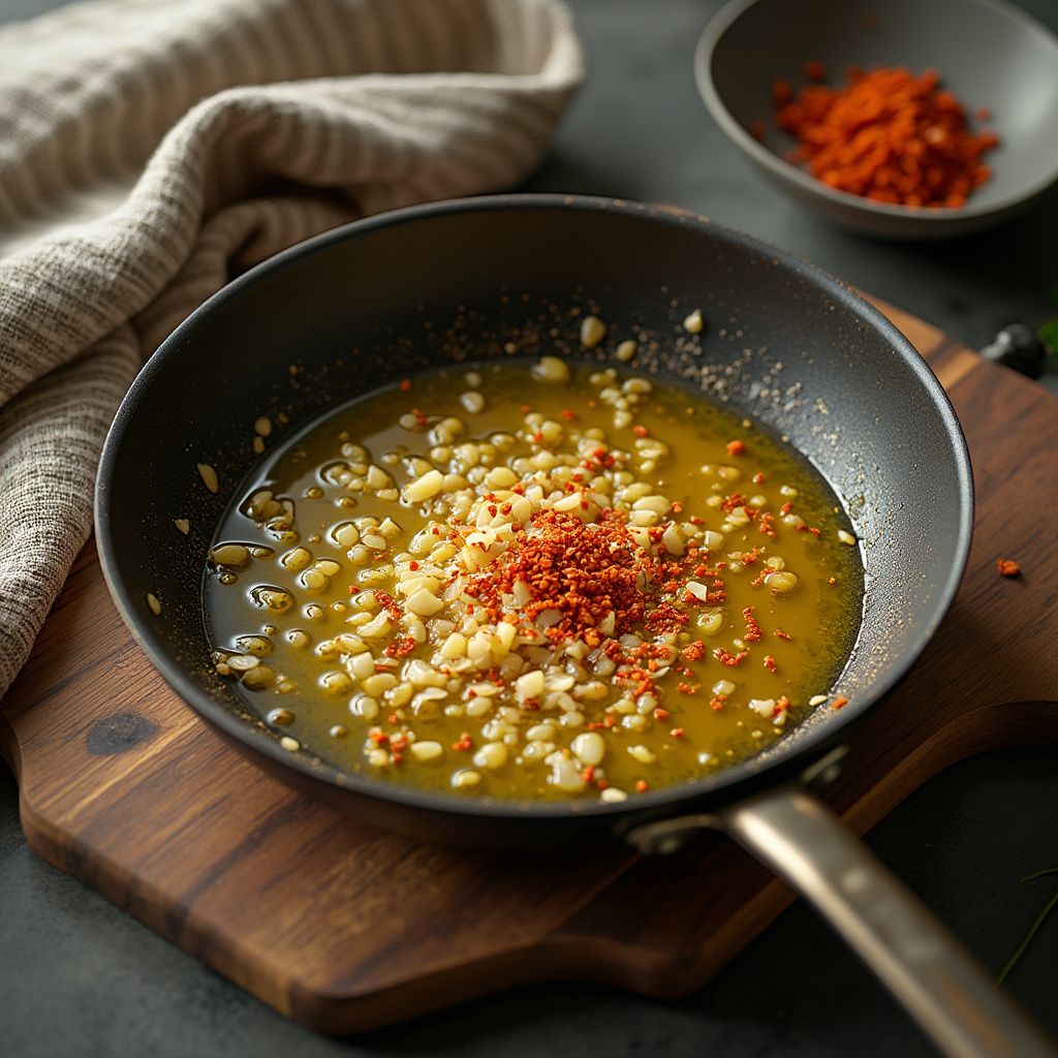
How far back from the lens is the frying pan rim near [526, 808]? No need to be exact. Roughly 50 cm
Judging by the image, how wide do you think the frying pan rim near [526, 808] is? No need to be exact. Roughly 22 cm
